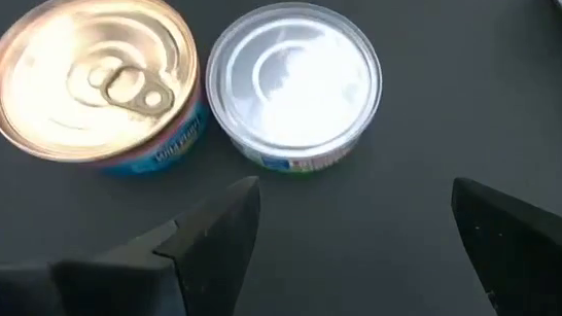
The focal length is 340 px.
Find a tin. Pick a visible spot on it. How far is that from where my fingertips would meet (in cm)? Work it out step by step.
Where the fingertips would meet: pixel (359, 192), depth ≈ 10.9 cm
Tin: pixel (294, 76), depth ≈ 15.8 cm
Ahead = object depth − fingertip depth = 15.8 − 10.9 = 4.9 cm
Right of the fingertips ≈ -2.6 cm
Down from the fingertips ≈ -4.6 cm
Total distance = √(ahead² + right² + down²) = √(4.9² + (-2.6)² + (-4.6)²) = 7.2 cm
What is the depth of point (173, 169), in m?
0.172
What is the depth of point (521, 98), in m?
0.205
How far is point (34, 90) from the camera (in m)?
0.135
